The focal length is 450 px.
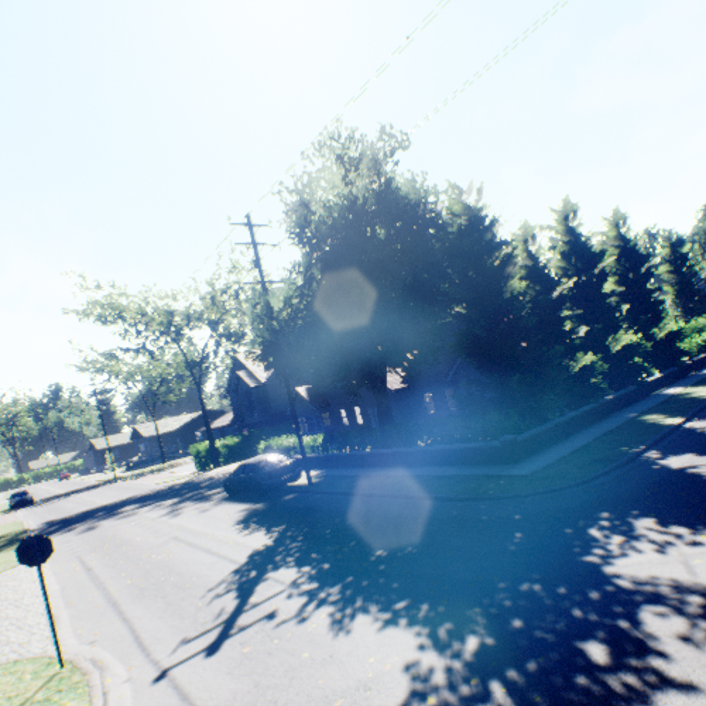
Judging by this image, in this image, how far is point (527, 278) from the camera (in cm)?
2059

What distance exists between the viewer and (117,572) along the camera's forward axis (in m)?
12.9

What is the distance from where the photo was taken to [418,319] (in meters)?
19.8

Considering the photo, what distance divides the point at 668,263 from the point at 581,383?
5697 centimetres

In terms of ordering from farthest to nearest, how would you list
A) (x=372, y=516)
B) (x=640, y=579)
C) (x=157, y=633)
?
(x=372, y=516), (x=157, y=633), (x=640, y=579)

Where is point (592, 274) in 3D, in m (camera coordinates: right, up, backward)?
(11.89, 3.78, -22.47)

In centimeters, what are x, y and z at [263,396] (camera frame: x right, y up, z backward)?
(-958, -485, -4872)

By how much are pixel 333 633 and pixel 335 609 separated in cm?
78

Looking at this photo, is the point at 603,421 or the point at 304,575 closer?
the point at 304,575

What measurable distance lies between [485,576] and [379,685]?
114 inches

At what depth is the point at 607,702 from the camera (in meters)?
4.11

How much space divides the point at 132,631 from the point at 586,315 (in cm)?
2300

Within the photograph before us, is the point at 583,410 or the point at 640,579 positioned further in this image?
the point at 583,410

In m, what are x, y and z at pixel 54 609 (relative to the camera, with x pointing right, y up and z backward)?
(-7.42, -6.41, -10.94)

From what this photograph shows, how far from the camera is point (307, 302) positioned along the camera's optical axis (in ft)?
61.1

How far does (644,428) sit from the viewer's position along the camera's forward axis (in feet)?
49.7

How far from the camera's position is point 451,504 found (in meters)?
12.0

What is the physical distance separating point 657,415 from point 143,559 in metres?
18.8

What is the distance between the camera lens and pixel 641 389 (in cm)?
2145

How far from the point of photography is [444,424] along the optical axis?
1754cm

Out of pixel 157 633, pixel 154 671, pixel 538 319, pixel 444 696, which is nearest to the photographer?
pixel 444 696

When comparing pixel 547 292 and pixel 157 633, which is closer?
pixel 157 633

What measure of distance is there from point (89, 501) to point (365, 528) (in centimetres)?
3248
